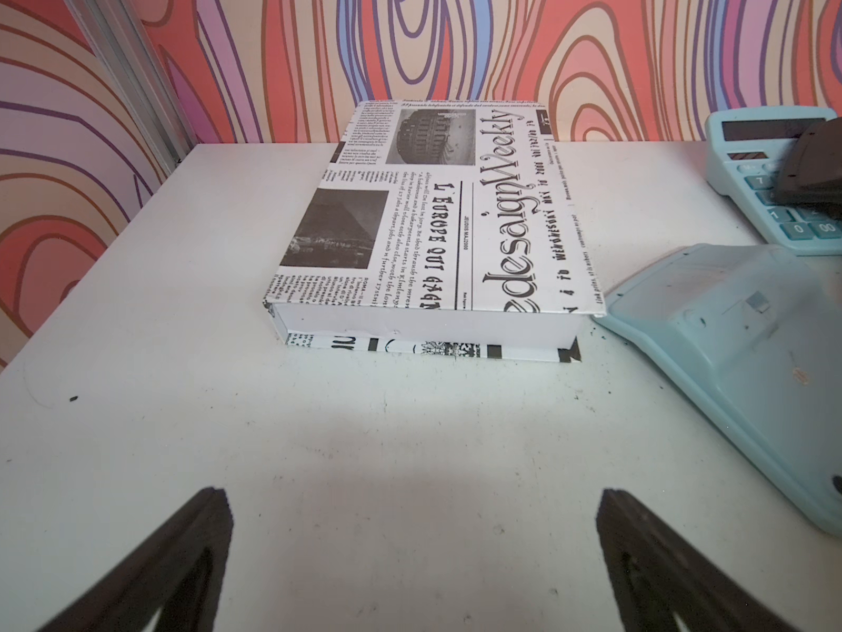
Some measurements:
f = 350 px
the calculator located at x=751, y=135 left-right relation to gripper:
right
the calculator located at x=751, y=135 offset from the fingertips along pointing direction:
11.3 in
